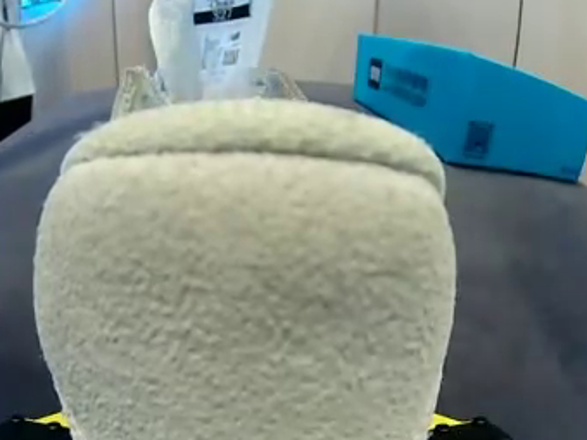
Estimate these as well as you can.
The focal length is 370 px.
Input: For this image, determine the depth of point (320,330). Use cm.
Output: 4.7 cm
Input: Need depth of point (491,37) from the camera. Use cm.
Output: 157.8 cm
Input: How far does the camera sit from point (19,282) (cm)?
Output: 17.7 cm
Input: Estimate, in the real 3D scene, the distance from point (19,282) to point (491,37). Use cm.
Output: 215.0 cm
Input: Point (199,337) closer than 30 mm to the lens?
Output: no
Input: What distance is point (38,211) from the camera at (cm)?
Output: 25.4 cm
